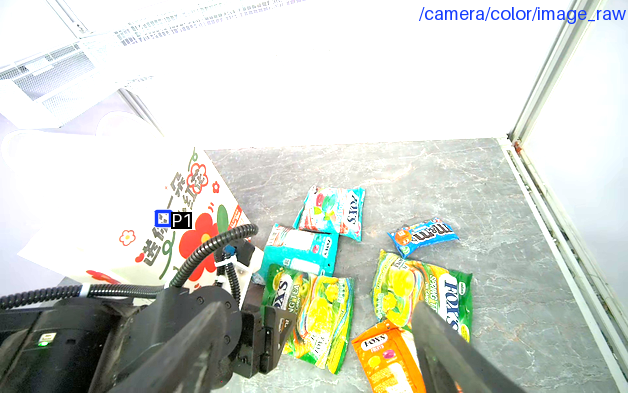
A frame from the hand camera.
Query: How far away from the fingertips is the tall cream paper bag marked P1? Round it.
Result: 30 cm
